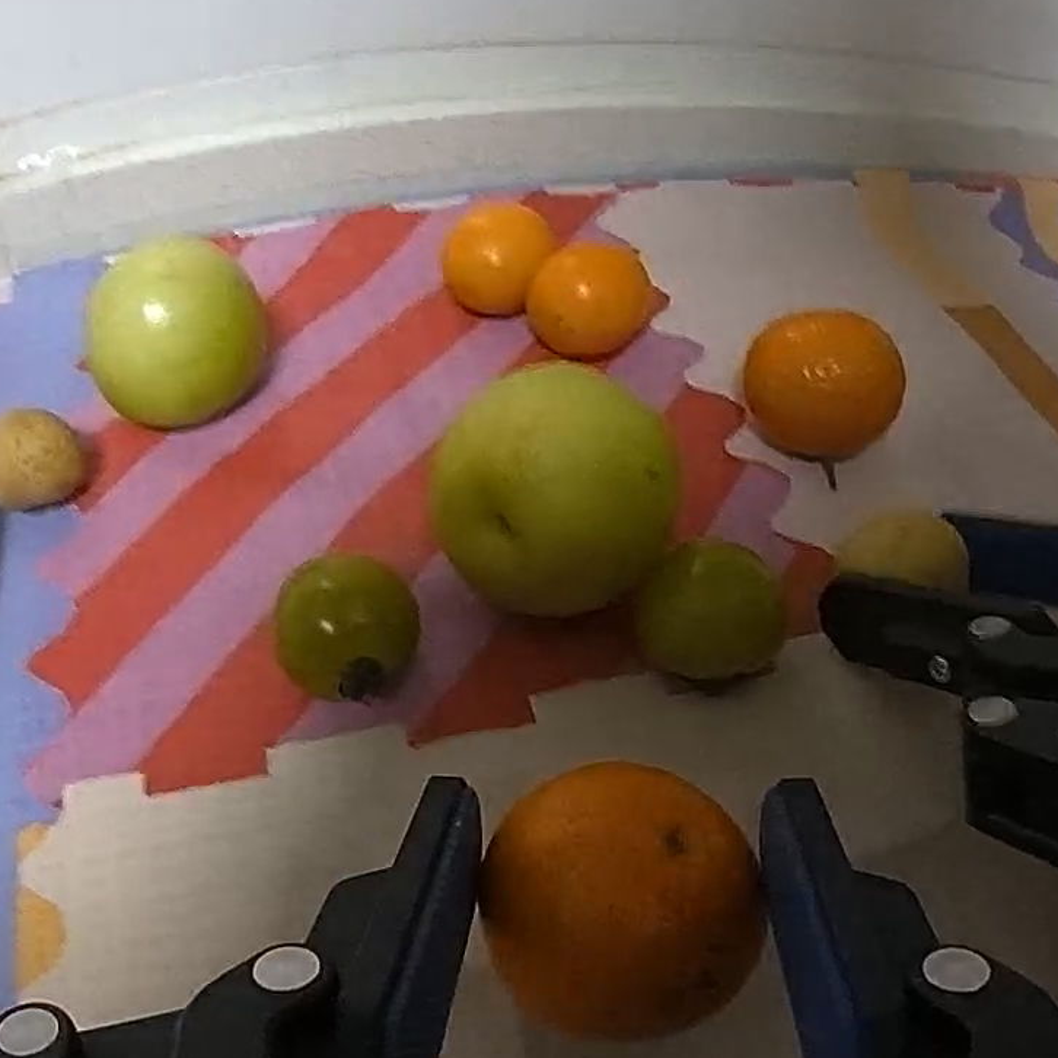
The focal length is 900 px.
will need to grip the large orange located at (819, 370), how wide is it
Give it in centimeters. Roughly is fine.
Just about 4 cm.

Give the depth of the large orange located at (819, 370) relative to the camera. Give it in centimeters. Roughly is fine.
Around 20 cm.

